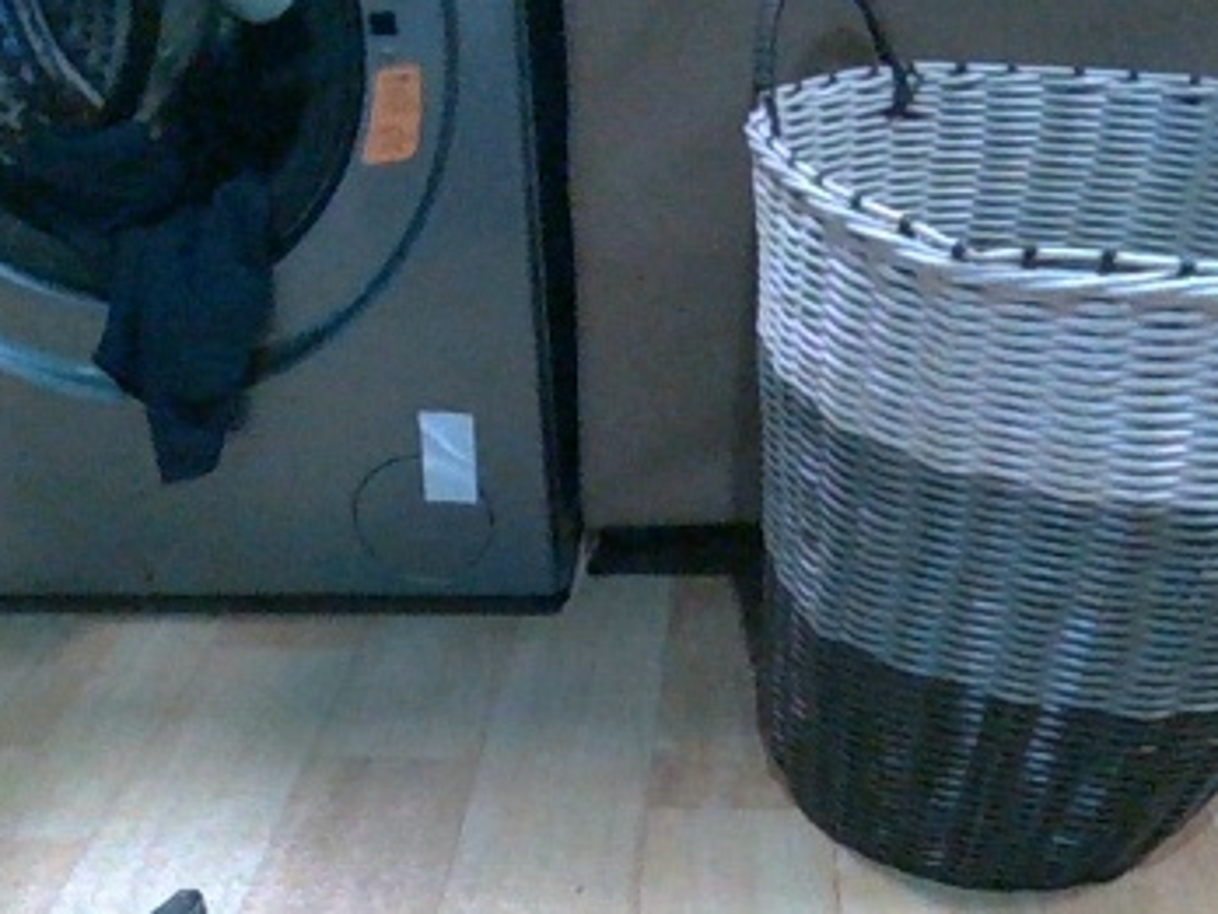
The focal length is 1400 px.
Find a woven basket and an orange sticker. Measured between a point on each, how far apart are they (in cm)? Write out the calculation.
Woven basket: pixel (1118, 341), depth: about 65.5 cm
Orange sticker: pixel (393, 120), depth: about 93.7 cm
Offset in the image plane: about 44.2 cm
Depth offset = 93.7 - 65.5 = 28.2 cm
Total distance = sqrt(offset in the image plane^2 + depth offset^2) = sqrt(44.2^2 + 28.2^2) = 52.4 cm
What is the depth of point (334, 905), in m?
0.883
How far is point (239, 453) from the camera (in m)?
1.090
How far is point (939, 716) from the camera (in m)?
0.819
